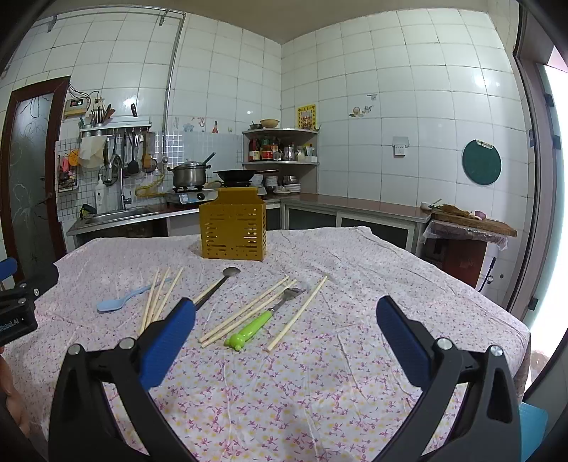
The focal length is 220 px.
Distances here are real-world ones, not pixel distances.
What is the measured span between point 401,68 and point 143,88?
217.9cm

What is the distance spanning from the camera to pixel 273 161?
1.99 m

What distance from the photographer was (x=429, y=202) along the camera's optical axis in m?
1.45

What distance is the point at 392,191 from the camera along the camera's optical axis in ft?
5.46

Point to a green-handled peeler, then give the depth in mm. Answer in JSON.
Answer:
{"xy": [256, 325], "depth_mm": 268}

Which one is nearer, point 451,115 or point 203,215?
point 203,215

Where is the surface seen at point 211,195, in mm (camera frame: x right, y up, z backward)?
(-484, 249, -1379)

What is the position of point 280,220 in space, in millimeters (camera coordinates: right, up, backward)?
(-29, 105, -1789)

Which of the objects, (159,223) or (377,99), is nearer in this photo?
(159,223)

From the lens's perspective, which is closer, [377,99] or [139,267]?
[139,267]

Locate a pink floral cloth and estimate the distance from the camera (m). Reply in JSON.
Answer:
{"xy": [319, 391], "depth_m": 0.173}

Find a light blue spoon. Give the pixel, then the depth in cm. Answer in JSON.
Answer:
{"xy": [117, 302], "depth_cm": 28.3}

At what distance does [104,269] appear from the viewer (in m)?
0.39

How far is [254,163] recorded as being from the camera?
203.8 cm

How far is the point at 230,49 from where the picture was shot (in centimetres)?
163.5

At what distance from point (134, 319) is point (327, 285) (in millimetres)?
336

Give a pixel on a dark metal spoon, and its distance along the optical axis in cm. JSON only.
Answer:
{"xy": [216, 286], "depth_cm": 37.9}

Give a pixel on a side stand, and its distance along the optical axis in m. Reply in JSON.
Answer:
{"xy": [472, 220], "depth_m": 0.962}

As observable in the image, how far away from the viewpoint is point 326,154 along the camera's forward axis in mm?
2034

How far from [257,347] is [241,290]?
5.81 inches

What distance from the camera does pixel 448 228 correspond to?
3.268ft

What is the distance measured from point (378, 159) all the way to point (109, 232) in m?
2.04

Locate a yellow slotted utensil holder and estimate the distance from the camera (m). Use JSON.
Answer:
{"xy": [233, 231], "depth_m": 0.499}
